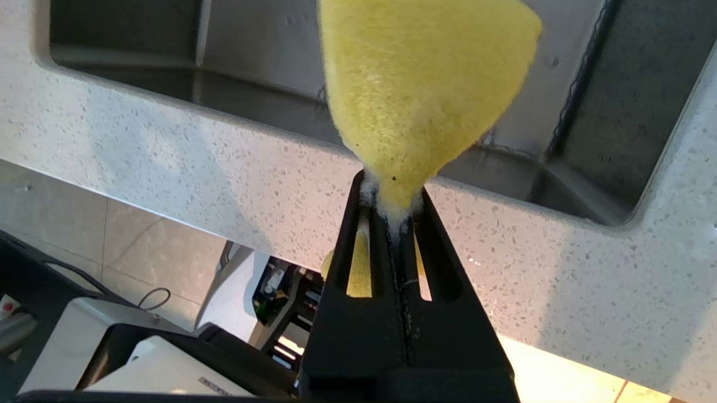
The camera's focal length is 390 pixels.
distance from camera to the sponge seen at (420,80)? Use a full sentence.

The distance from the camera to the sponge seen at (420,80) is 9.5 cm.

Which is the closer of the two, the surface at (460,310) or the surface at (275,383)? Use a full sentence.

Looking at the surface at (460,310) and the surface at (275,383), the camera sits closer to the surface at (460,310).

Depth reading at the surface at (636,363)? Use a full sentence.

The depth of the surface at (636,363) is 29.0 cm.

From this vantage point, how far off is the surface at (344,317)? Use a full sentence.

From the viewpoint of this photo, the surface at (344,317) is 7.8 cm away.

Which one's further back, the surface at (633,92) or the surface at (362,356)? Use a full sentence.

Out of the surface at (633,92) and the surface at (362,356), the one further from the camera is the surface at (633,92).

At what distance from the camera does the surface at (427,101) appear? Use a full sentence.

The camera sees the surface at (427,101) at a depth of 9.5 cm.

